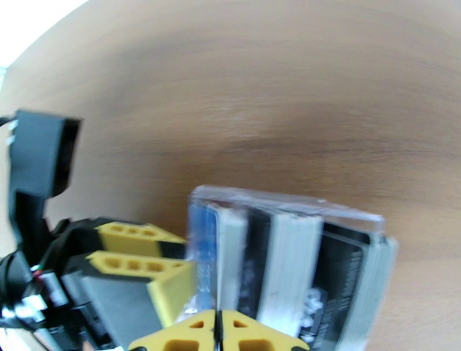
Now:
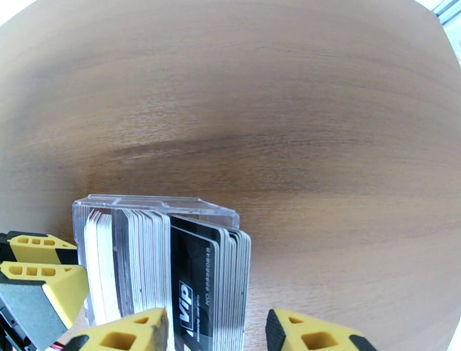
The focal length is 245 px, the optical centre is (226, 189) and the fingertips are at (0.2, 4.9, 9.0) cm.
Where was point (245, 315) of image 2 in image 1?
[371, 321]
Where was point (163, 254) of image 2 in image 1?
[306, 256]
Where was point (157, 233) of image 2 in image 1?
[301, 234]
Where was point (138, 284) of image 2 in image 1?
[270, 287]
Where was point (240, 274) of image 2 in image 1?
[380, 280]
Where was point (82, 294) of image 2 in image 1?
[188, 293]
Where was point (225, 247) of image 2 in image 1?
[375, 253]
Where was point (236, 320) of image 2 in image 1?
[364, 326]
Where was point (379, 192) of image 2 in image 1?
out of view
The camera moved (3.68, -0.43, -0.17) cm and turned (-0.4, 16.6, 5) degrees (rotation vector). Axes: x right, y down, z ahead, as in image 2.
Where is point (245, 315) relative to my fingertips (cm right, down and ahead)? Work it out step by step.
Match in image 1: (371, 321)
Lens distortion: too large to triangulate
Estimated depth ≈ 10.4 cm
Right of the camera ≈ 0.9 cm
Down from the camera ≈ 5.9 cm
Offset = (right, down, depth) - fingertips = (0.9, 5.9, 10.4) - (0.2, 4.9, 9.0) = (0.7, 1.0, 1.4) cm
Between the fingers? maybe
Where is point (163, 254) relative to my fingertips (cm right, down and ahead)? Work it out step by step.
Match in image 1: (306, 256)
Lens distortion: too large to triangulate
Estimated depth ≈ 11.5 cm
Right of the camera ≈ -3.1 cm
Down from the camera ≈ 3.2 cm
Offset = (right, down, depth) - fingertips = (-3.1, 3.2, 11.5) - (0.2, 4.9, 9.0) = (-3.3, -1.7, 2.5) cm
Between the fingers? no
